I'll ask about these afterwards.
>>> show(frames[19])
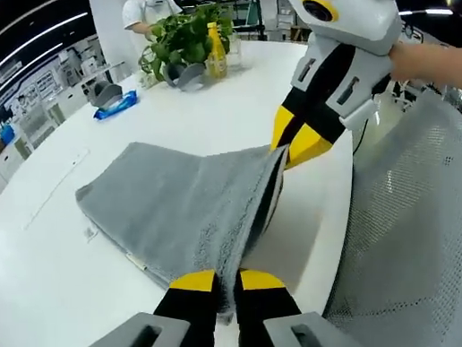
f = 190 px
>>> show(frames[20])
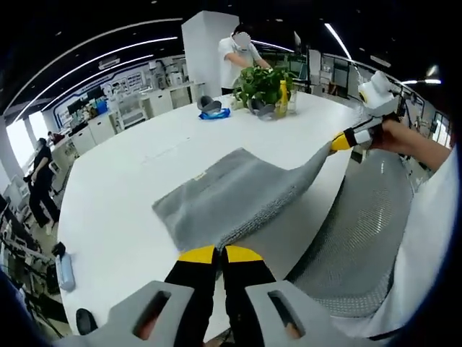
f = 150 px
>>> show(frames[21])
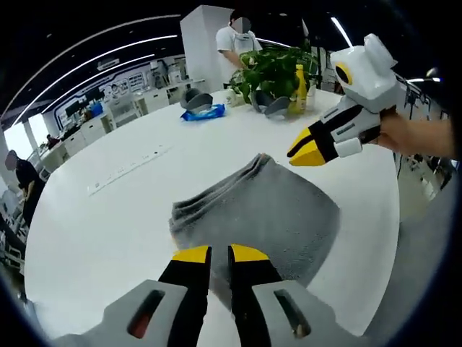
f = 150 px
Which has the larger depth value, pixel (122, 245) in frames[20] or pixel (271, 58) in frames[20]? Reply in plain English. Pixel (271, 58) in frames[20] lies farther out.
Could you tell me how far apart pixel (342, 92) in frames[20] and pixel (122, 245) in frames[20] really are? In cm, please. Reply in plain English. Best guess: 829.0 centimetres.
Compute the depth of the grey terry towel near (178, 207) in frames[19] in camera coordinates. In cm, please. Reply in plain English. The camera is 23.9 centimetres from the grey terry towel near (178, 207) in frames[19].
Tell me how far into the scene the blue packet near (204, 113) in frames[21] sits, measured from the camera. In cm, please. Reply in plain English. It's about 55.5 centimetres away.
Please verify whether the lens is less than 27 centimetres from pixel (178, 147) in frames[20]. No.
